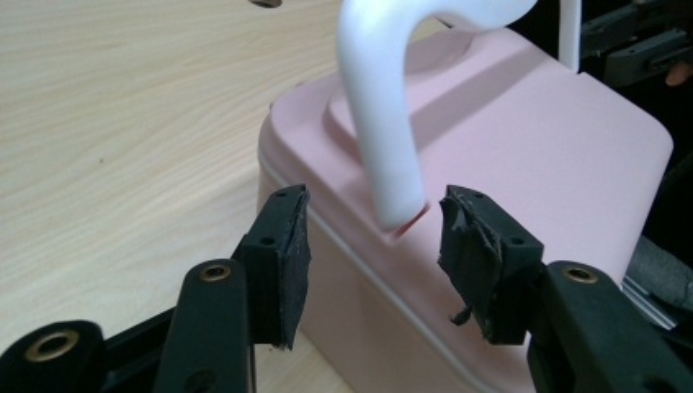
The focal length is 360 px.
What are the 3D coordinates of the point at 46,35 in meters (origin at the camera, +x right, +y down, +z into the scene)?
(-0.292, -0.157, 0.343)

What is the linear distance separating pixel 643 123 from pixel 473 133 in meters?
0.140

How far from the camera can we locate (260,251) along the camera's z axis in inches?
2.87

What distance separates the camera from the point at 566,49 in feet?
0.773

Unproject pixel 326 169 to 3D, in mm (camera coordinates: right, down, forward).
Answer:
(-9, -12, 155)

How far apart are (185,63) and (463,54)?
0.288 metres

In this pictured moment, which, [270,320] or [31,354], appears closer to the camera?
[31,354]

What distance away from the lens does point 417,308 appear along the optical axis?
132mm

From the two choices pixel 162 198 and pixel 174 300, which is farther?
pixel 162 198

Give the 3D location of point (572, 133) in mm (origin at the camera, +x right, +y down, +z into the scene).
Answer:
(132, -37, 205)

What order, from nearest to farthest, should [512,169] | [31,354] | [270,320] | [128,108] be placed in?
[31,354] < [270,320] < [512,169] < [128,108]

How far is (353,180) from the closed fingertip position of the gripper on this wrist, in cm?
4.3

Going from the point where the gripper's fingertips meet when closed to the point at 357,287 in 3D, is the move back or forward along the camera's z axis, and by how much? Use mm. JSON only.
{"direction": "forward", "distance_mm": 47}

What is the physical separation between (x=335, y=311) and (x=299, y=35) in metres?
0.384

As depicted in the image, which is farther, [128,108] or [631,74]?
[128,108]

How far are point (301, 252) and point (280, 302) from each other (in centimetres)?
1.7

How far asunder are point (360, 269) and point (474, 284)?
7.1cm

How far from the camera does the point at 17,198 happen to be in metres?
0.245

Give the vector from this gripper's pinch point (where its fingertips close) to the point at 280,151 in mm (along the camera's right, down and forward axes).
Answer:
(-40, -28, 48)

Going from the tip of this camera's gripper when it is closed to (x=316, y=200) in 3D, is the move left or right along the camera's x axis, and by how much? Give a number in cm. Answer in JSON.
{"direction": "left", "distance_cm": 2.3}

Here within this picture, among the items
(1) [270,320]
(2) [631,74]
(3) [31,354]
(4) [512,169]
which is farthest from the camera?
(2) [631,74]

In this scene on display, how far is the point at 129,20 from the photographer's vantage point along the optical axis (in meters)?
0.388

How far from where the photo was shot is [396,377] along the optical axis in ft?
0.567

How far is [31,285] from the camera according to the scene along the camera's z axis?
217 millimetres

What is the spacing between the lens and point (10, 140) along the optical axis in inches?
10.60

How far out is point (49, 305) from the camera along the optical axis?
0.213 metres
